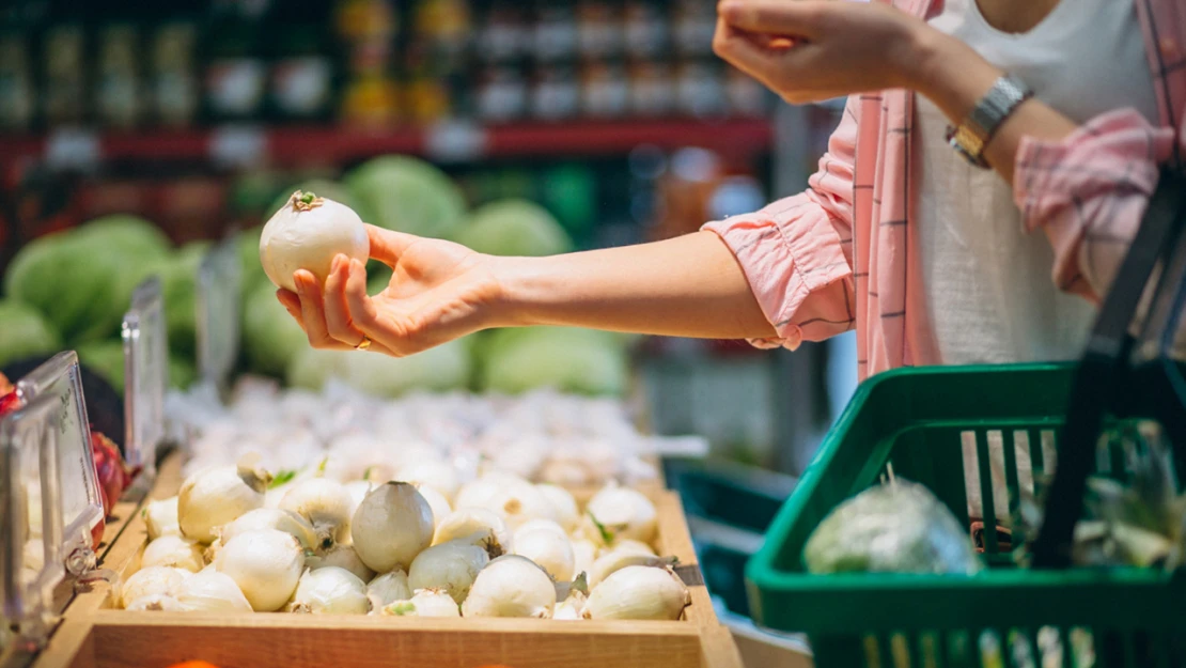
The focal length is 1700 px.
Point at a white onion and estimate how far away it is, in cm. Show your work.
Position in the image: (638, 595)
Endpoints: (586, 603), (687, 591)
Apparent span = √((687 − 586)² + (603 − 591)²) = 102 px
Physical span ≈ 7.6 cm
Depth = focal length × physical span / apparent span = 1700 × 7.6 / 102 = 126.7 cm
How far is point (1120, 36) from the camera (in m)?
1.11
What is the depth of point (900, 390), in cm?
119.7
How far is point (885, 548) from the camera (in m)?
0.99
